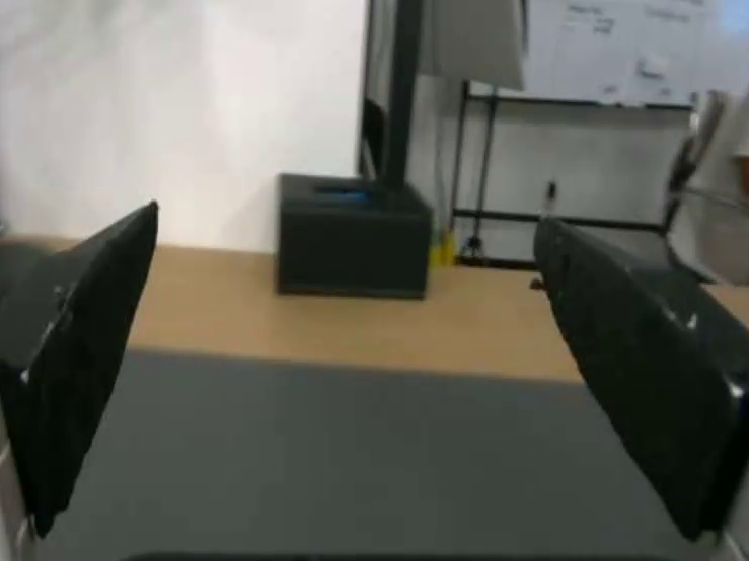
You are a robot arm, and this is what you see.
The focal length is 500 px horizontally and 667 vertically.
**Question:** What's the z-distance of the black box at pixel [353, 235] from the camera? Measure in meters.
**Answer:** 0.635 m

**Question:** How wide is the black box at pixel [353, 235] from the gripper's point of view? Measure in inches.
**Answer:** 7.8 in

